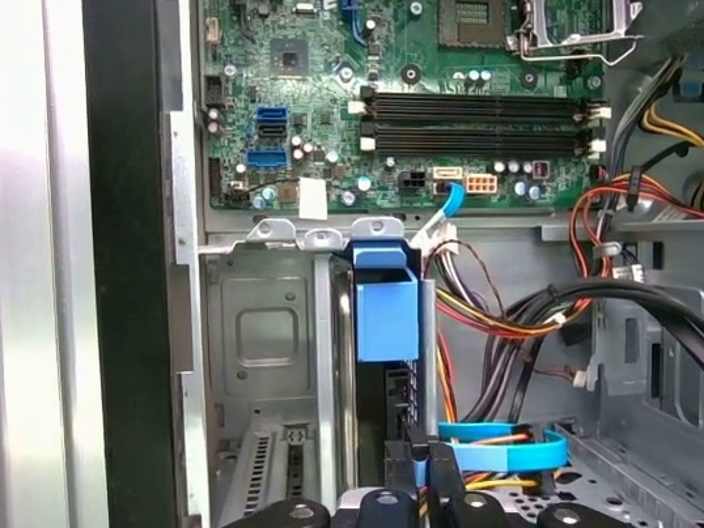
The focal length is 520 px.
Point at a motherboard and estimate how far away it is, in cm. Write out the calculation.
Location: (367, 73)
Endpoints: (203, 79), (602, 79)
Size in pixels = 602 - 203 = 399 px
Actual size ≈ 25.0 cm
Distance = focal length * actual size / size in pixels = 520 * 25.0 / 399 = 32.6 cm
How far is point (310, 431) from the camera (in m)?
0.32
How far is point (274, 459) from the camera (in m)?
0.28
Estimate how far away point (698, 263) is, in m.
0.26
